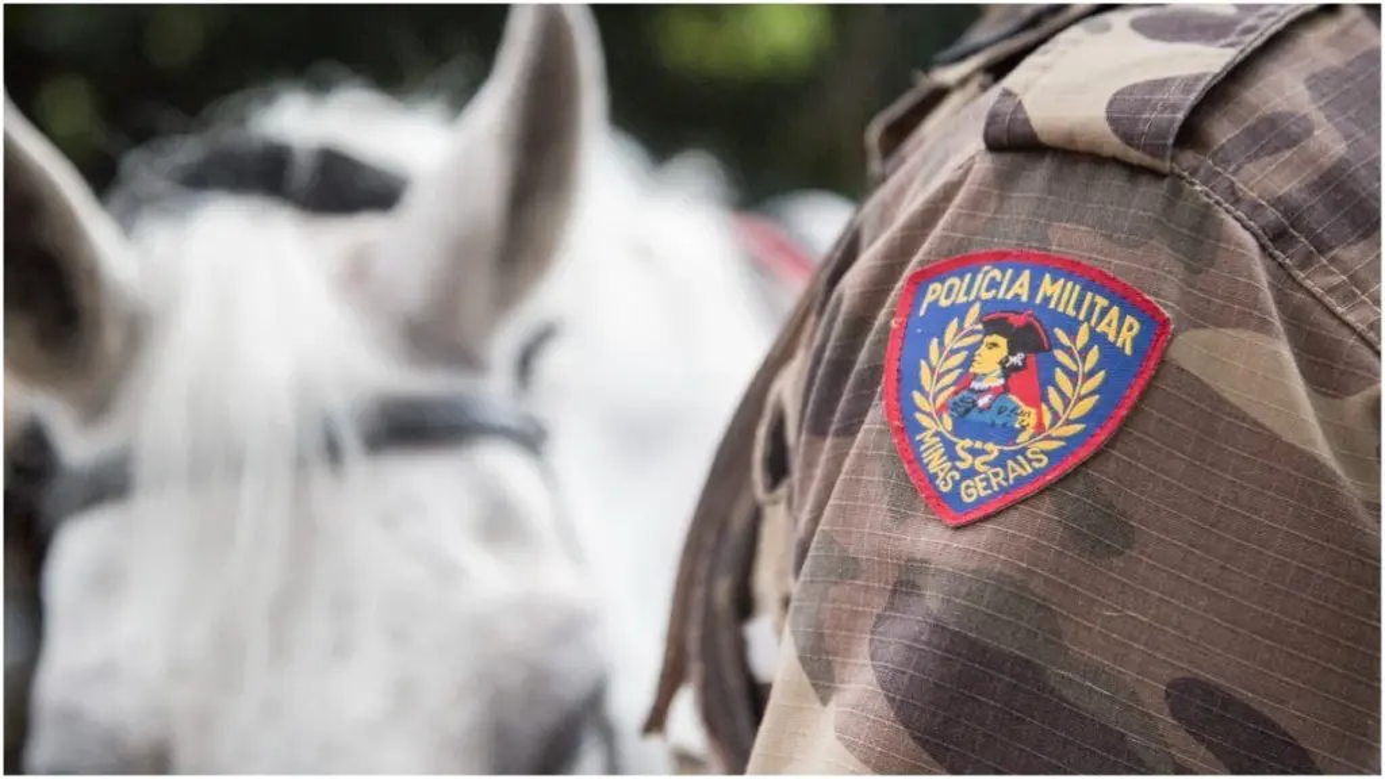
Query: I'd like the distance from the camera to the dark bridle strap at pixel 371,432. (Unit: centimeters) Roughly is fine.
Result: approx. 88 centimeters
